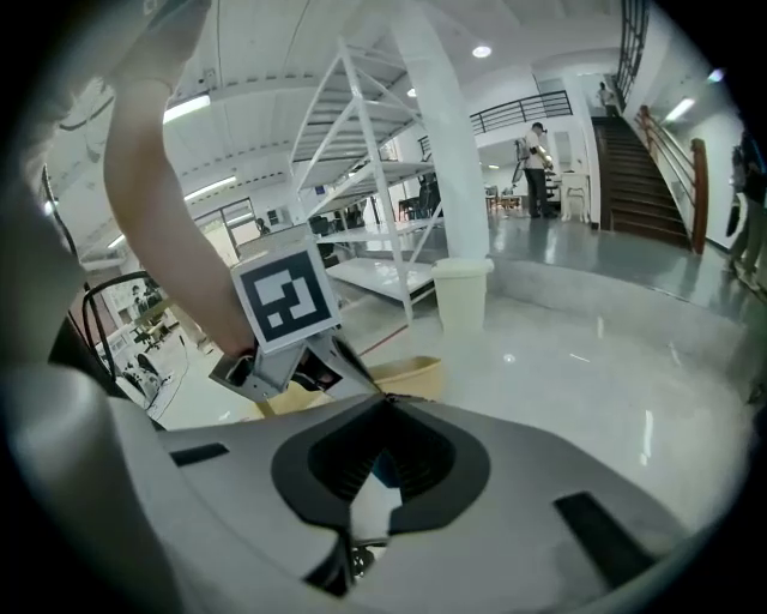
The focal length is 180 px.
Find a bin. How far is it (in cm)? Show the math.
Location: (461, 295)
Endpoints: (436, 295), (484, 295)
Apparent size = 484 - 436 = 48 px
True size ≈ 25.9 cm
Depth = focal length * true size / apparent size = 180 * 25.9 / 48 = 97.1 cm
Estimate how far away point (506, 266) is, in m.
1.13
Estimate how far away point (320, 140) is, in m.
1.70
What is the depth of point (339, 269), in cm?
260.1
